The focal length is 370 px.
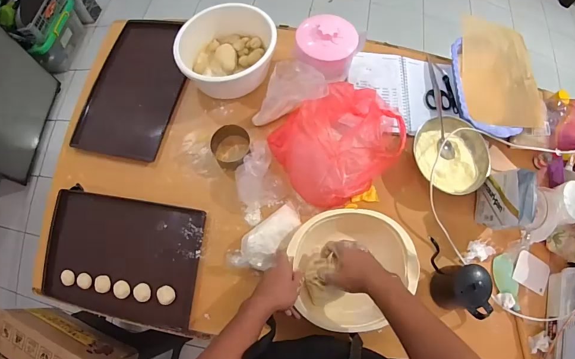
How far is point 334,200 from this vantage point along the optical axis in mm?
698

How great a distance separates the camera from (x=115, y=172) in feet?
2.48

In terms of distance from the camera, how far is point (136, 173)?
0.76 metres

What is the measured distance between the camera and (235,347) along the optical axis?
43.8cm

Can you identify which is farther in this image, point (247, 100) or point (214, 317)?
point (247, 100)

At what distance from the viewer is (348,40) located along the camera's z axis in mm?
675

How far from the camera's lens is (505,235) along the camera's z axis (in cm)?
71.4

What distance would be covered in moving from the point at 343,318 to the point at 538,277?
475 millimetres

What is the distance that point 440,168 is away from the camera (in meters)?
0.71

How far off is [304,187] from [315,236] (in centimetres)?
9.9

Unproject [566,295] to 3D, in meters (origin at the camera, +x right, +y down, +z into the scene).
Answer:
(0.605, 0.233, 0.593)

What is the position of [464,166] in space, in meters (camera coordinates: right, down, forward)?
(0.369, -0.035, 0.708)

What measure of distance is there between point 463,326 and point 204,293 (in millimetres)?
534

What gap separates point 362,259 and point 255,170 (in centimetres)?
25.6

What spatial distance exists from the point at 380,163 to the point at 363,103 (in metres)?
0.14

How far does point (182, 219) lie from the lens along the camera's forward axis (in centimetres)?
72.1

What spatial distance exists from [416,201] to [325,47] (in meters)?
0.36

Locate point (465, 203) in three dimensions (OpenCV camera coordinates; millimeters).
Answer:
(373, 42, 705)

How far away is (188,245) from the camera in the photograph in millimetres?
694
